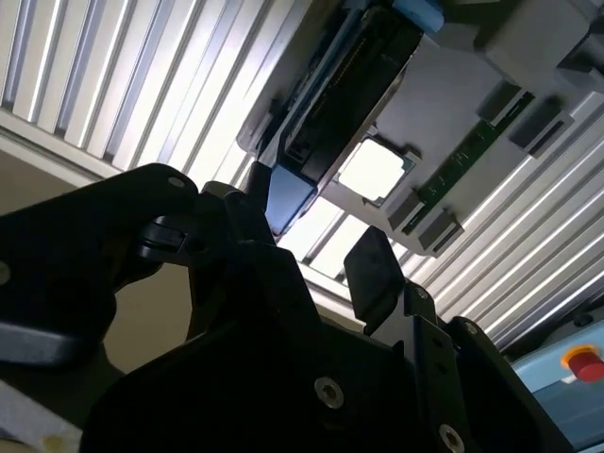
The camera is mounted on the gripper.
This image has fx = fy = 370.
From the lens, the surface at x=434, y=159 is about 30.1 cm away.
Compared with the surface at x=140, y=92, the surface at x=463, y=258 is farther from the lens by 7.7 cm.
The distance between the lens and the surface at x=97, y=225 is 7.9 cm.
The distance between the camera and the surface at x=512, y=91 comes out to 26.0 cm.
Measured from the camera, the surface at x=304, y=299 is 8.3 cm away.
Seen from the camera, the surface at x=560, y=349 lies at a depth of 37.1 cm.
